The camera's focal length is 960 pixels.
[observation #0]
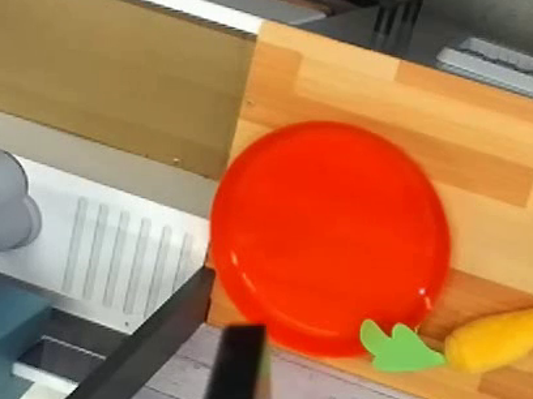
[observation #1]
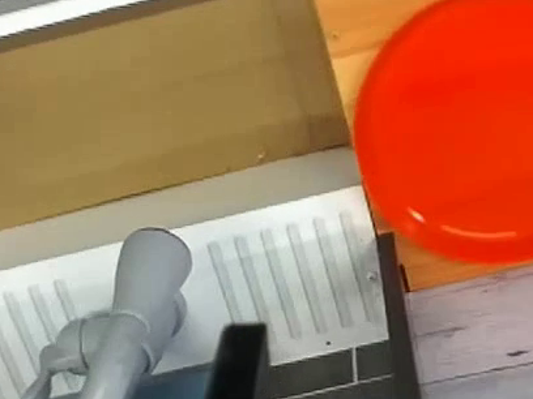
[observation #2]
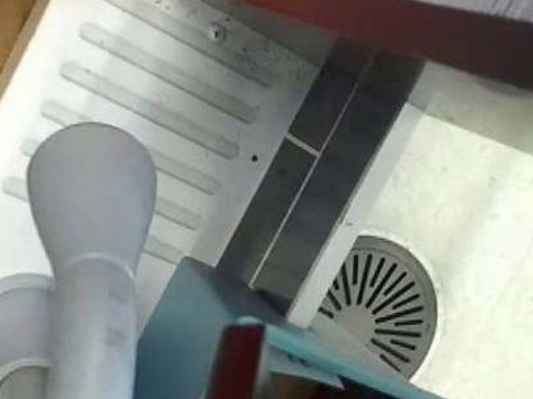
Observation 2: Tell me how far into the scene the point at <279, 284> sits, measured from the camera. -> The camera is 14.5 inches from the point at <279, 284>.
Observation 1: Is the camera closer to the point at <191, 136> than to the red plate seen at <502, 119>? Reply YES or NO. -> NO
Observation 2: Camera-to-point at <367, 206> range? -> It's 13.5 inches away.
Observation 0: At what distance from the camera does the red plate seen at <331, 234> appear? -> Estimated at 28.3 inches.
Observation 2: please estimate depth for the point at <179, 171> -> Roughly 16.8 inches from the viewpoint.
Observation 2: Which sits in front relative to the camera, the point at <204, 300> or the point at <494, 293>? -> It's the point at <204, 300>.
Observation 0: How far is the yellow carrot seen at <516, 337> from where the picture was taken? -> Maybe 26.5 inches.
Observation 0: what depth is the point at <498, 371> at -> I'd estimate 27.9 inches.
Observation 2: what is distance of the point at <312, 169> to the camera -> Somewhere near 15.2 inches.
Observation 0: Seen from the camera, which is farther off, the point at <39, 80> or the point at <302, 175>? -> The point at <39, 80> is the farther one.
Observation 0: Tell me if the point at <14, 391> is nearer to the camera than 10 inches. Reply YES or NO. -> NO
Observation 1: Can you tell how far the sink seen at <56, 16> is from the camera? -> Looks like 24.4 inches.
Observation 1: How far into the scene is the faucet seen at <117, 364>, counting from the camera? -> That's 20.0 inches.
